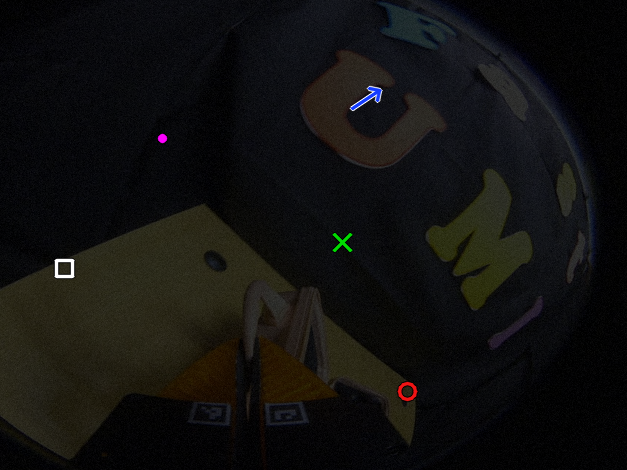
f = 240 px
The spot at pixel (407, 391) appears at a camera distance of 64.9 cm.
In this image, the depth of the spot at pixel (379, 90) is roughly 43.9 cm.
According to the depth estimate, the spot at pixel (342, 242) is 54.6 cm from the camera.
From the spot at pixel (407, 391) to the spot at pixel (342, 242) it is 71.2 cm.
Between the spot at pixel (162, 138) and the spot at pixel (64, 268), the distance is 47.2 cm.
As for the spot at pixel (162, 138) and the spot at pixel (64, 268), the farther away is the spot at pixel (162, 138).
